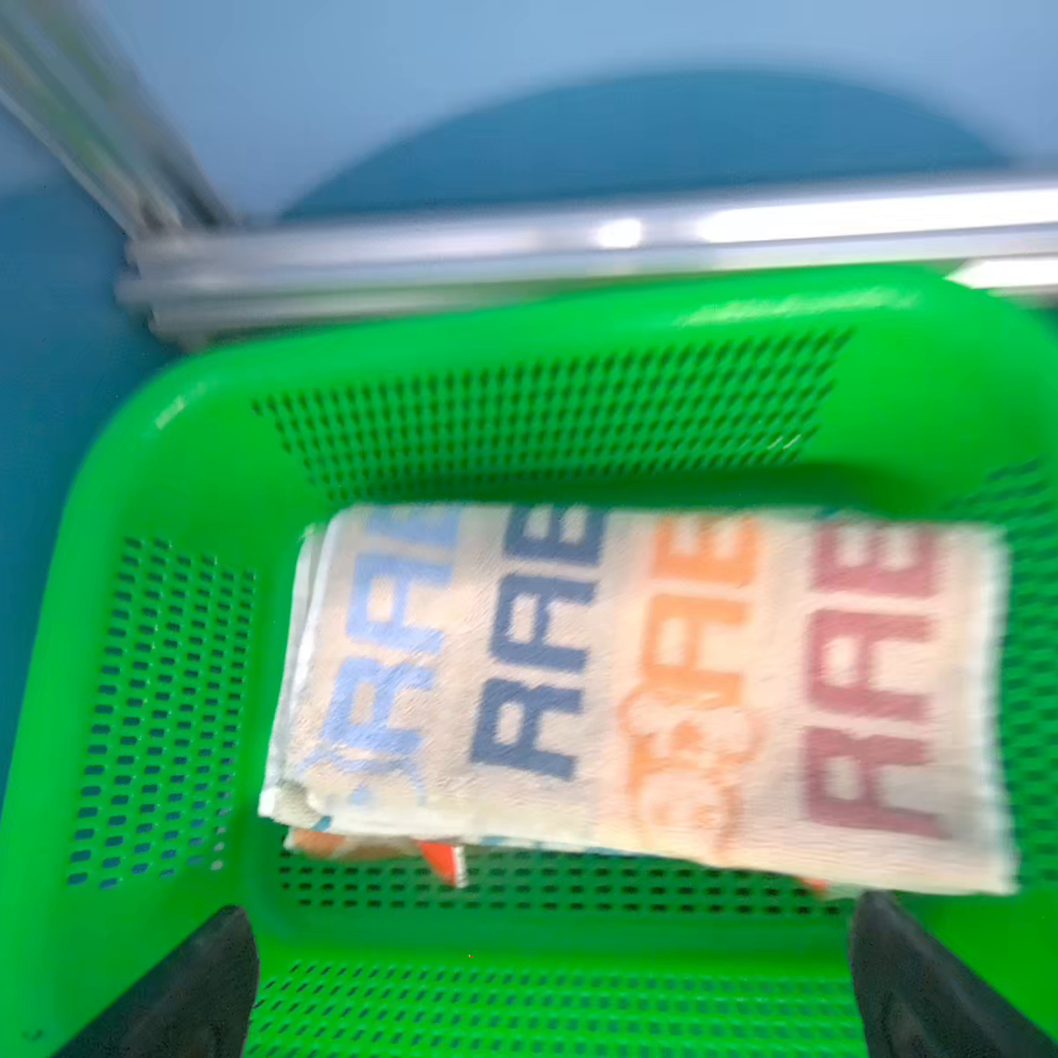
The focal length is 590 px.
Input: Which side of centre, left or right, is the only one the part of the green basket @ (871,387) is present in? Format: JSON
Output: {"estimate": "right"}
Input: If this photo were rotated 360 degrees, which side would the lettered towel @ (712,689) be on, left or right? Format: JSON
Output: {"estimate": "right"}
